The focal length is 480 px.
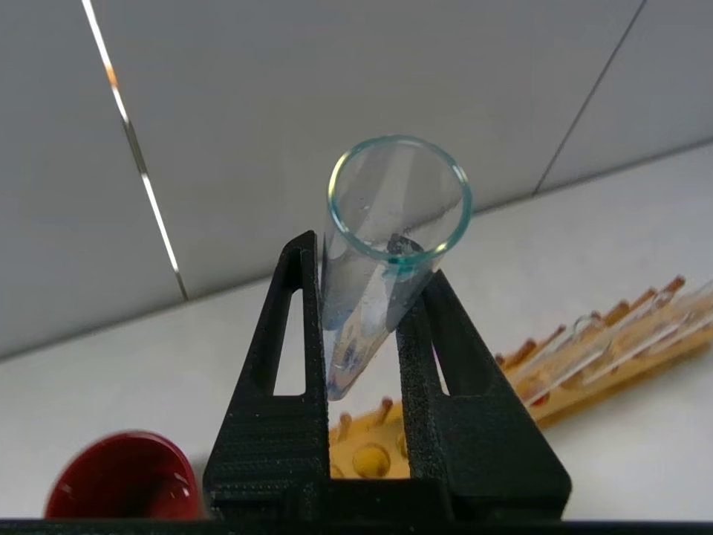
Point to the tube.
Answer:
(376, 296)

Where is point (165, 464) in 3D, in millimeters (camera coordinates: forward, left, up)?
(302, 124, -128)

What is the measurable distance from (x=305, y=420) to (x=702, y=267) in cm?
57.1

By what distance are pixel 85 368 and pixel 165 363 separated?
0.068 m

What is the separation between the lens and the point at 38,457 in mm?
342

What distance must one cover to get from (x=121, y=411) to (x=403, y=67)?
34.1cm

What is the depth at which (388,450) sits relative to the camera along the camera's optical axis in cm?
28.9

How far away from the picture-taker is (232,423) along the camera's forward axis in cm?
7.7

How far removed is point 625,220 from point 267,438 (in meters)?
0.569

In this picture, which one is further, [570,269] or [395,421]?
[570,269]

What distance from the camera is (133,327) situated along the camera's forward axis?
0.413 m

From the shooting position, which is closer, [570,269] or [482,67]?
[482,67]

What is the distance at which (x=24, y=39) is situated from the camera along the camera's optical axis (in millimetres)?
221

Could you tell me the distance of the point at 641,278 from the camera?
19.77 inches

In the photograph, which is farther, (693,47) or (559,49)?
(693,47)

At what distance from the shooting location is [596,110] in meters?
0.485

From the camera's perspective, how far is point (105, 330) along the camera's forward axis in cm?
40.8

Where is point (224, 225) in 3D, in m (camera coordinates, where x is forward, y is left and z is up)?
(0.383, 0.108, 0.034)
